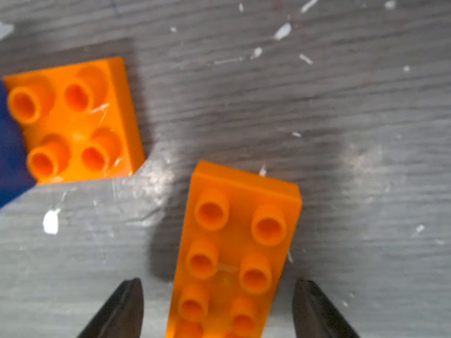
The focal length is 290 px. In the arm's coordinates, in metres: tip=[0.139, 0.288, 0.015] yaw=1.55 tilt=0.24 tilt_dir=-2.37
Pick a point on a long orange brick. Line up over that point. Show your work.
Long orange brick: pixel (237, 262)
Spot straight below the gripper: (228, 293)
Gap right in the picture ≈ 0.004 m
Gap up in the picture ≈ 0.017 m
Picture right, in the arm's axes = (cos(yaw), sin(yaw)) = (cos(1.55), sin(1.55)) = (0.021, 1.000)
Picture up, in the arm's axes = (-sin(yaw), cos(yaw)) = (-1.000, 0.021)
Move = gap right × picture right + gap up × picture up = 0.004 × (0.021, 1.000) + 0.017 × (-1.000, 0.021) = (-0.017, 0.004) m
Target = tip + move = (0.139, 0.288) + (-0.017, 0.004) = (0.122, 0.292) m
Distance to move = √((-0.017)² + 0.004²) = 0.017 m
Lined up before moving (within 0.02 m)? 0.017 < 0.02, so yes
